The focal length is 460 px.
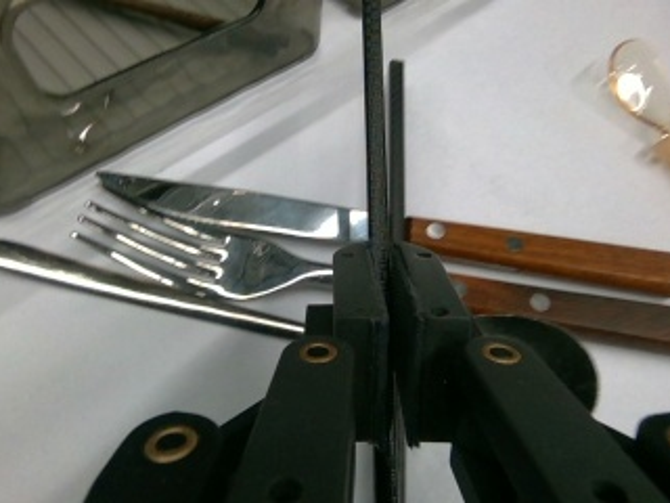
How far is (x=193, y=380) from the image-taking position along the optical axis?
0.133m

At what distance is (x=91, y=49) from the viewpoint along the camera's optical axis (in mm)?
195

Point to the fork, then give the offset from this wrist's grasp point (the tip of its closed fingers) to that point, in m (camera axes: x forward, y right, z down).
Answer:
(199, 252), offset (0.037, -0.056, -0.007)

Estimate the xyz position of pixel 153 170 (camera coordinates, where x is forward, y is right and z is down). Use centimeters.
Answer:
(16.9, -6.7, -3.0)

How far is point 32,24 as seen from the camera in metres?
0.199

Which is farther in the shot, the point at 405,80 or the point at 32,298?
the point at 405,80

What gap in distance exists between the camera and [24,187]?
150mm

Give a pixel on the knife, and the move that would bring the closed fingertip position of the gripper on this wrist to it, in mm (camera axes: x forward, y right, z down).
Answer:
(350, 223), offset (45, -6, -17)

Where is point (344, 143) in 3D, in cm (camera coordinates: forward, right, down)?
(18.3, 0.4, -4.3)

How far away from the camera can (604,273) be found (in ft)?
0.495

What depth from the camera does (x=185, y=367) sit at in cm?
13.4

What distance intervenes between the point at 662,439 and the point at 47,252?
164 mm

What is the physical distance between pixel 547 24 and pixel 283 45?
14.6 cm

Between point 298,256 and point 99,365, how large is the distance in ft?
0.220

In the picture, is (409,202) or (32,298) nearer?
(32,298)

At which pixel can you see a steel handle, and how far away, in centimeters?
[132, 288], 14.3 centimeters

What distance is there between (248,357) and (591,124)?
17.9 cm

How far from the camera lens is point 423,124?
0.629 ft

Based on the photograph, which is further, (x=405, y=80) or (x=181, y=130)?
(x=405, y=80)

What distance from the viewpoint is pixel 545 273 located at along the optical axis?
0.153m
